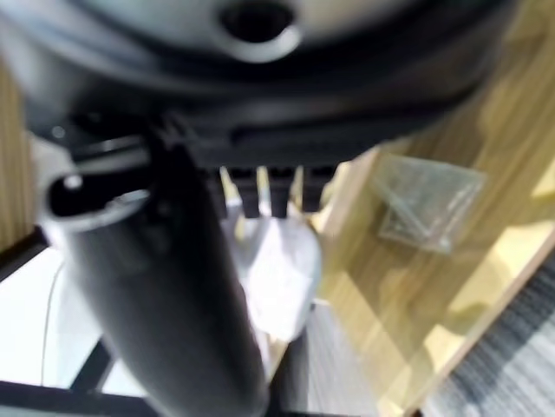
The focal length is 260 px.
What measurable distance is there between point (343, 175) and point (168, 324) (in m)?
0.124

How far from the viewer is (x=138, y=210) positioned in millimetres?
46

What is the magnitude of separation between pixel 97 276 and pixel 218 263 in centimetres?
2.4

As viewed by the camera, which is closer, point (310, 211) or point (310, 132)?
point (310, 132)

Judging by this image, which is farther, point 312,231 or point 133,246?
point 312,231

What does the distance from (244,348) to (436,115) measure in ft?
0.248

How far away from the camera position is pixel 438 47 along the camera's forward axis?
39 mm

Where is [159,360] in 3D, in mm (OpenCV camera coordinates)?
(-28, 34, 62)

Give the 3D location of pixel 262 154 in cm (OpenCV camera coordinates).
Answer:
(-0.3, -1.5, 6.1)

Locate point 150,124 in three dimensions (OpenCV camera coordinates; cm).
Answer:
(-2.4, -1.8, 5.0)

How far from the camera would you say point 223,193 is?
5.60 inches

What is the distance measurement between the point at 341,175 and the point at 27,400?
29.0 cm

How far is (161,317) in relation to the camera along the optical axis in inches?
2.18

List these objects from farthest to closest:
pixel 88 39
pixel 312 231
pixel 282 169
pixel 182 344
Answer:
pixel 312 231, pixel 282 169, pixel 182 344, pixel 88 39

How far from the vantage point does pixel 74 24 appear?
0.036 metres

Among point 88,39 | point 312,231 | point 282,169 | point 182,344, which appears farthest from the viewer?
point 312,231

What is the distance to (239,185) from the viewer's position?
133 mm

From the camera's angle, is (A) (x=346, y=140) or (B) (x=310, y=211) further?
(B) (x=310, y=211)

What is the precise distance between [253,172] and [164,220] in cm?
7.8

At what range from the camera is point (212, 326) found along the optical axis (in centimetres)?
6.3

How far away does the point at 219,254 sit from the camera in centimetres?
6.2

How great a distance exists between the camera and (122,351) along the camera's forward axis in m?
0.060

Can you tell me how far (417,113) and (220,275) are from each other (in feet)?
0.179
